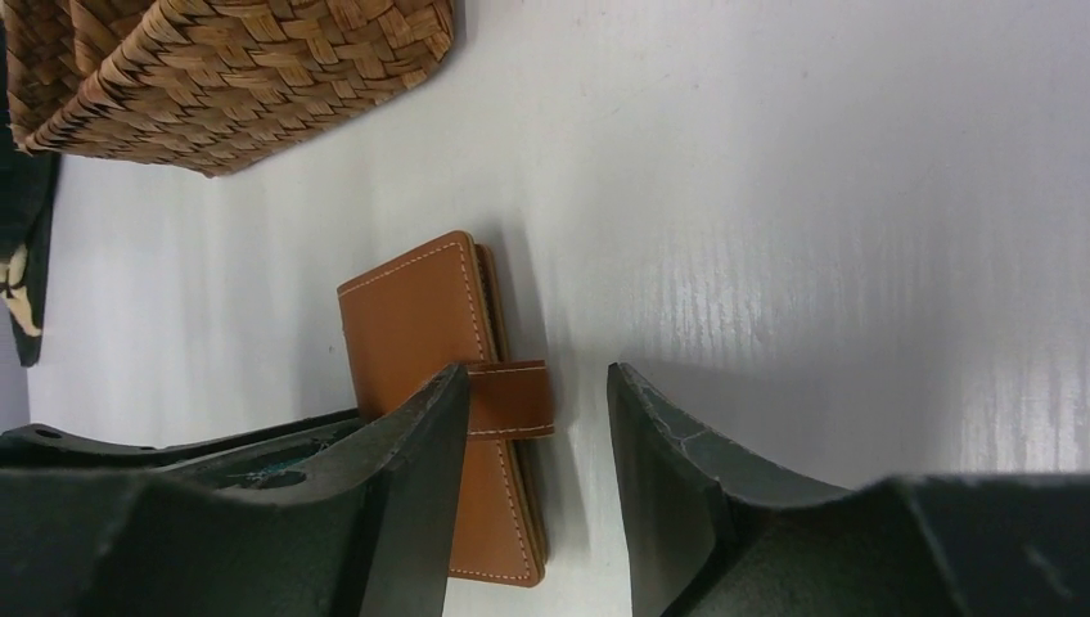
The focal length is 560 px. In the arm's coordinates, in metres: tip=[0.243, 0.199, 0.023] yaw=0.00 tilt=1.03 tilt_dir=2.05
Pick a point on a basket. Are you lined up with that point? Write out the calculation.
Basket: at (190, 84)
Spot straight below the gripper: (569, 367)
Gap right in the image ~ -0.101 m
Gap up in the image ~ 0.087 m
Image right, in the arm's axes = (cos(yaw), sin(yaw)) = (cos(0.00), sin(0.00)) = (1.000, 0.000)
Image up, in the arm's axes = (-sin(yaw), cos(yaw)) = (0.000, 1.000)
Move = gap right * image right + gap up * image up = -0.101 * (1.000, 0.000) + 0.087 * (0.000, 1.000) = (-0.101, 0.087) m
New position = tip + move = (0.243, 0.199) + (-0.101, 0.087) = (0.142, 0.286) m
Distance to move = sqrt((-0.101)**2 + 0.087**2) = 0.133 m
Lined up (within 0.02 m)? 0.133 >= 0.02, so no
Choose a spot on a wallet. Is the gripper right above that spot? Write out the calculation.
Wallet: at (422, 311)
Spot straight below the gripper: (569, 367)
Gap right in the image ~ -0.046 m
Gap up in the image ~ 0.016 m
Image right, in the arm's axes = (cos(yaw), sin(yaw)) = (cos(0.00), sin(0.00)) = (1.000, 0.000)
Image up, in the arm's axes = (-sin(yaw), cos(yaw)) = (0.000, 1.000)
Move = gap right * image right + gap up * image up = -0.046 * (1.000, 0.000) + 0.016 * (0.000, 1.000) = (-0.046, 0.016) m
New position = tip + move = (0.243, 0.199) + (-0.046, 0.016) = (0.197, 0.215) m
Distance to move = sqrt((-0.046)**2 + 0.016**2) = 0.049 m
Lined up (within 0.02 m)? 0.049 >= 0.02, so no
